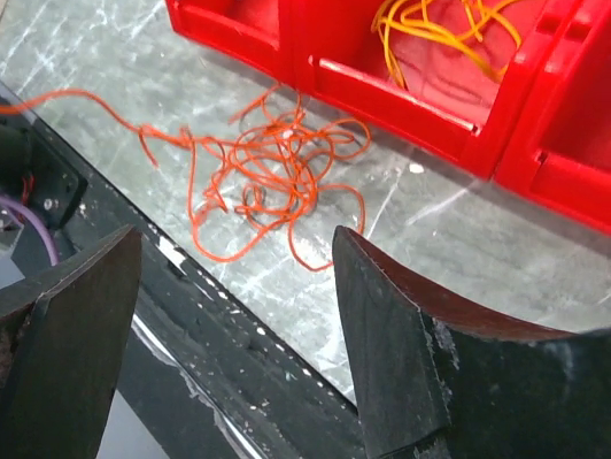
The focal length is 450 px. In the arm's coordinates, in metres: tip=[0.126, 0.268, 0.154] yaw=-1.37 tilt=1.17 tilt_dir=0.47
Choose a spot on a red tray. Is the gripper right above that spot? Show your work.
Red tray: at (415, 120)
Spot straight below the gripper: (376, 254)
Gap right in the picture: about 0.037 m
Gap up in the picture: about 0.063 m
Picture right, in the arm's axes = (cos(yaw), sin(yaw)) = (cos(-1.37), sin(-1.37)) = (0.199, -0.980)
Picture up, in the arm's axes = (-sin(yaw), cos(yaw)) = (0.980, 0.199)
Move = gap right * picture right + gap up * picture up = 0.037 * (0.199, -0.980) + 0.063 * (0.980, 0.199) = (0.069, -0.024) m
Goal = tip + move = (0.126, 0.268) + (0.069, -0.024) = (0.195, 0.244) m
Length of the move = sqrt(0.069^2 + (-0.024)^2) = 0.073 m
Lined up (within 0.02 m)? 0.073 >= 0.02, so no
